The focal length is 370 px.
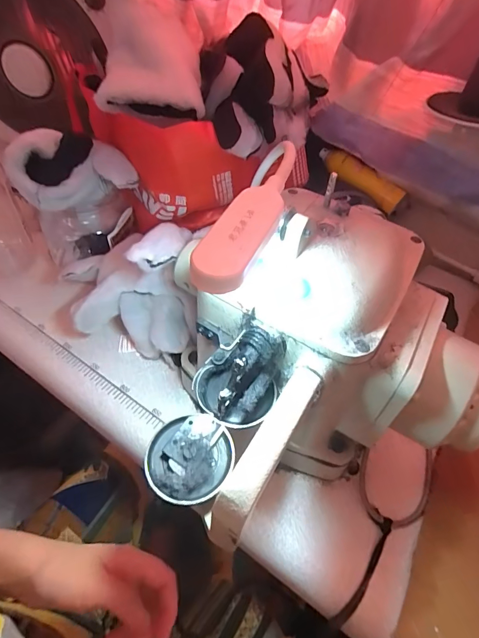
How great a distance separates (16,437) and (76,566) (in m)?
1.029

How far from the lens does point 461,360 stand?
0.278m

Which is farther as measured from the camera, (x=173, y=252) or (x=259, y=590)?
(x=259, y=590)

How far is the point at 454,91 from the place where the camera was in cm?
44.5

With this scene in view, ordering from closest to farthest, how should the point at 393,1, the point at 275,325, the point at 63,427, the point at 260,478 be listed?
1. the point at 260,478
2. the point at 275,325
3. the point at 393,1
4. the point at 63,427

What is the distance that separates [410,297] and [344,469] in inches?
8.04

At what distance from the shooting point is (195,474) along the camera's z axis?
245mm

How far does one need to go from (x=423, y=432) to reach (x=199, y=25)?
0.653 meters

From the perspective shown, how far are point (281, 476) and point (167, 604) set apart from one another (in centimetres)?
14.3

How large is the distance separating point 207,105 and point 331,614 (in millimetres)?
535

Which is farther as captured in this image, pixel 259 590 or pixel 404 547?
pixel 259 590

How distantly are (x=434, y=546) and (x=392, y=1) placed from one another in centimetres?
60.5

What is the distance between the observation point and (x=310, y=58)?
2.095 ft

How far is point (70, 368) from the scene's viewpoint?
45.9cm

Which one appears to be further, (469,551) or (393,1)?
(393,1)

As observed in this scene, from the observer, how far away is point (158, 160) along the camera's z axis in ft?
1.421

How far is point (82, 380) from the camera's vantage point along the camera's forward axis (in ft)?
1.473

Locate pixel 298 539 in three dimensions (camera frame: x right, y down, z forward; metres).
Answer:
(0.057, 0.205, 0.359)

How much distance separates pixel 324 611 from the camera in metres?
0.343

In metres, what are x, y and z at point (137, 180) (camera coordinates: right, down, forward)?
(-0.125, -0.174, 0.445)

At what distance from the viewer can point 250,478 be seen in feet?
0.663

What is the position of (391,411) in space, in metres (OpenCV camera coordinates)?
(0.114, 0.067, 0.274)

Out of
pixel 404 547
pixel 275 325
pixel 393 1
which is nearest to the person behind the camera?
pixel 275 325
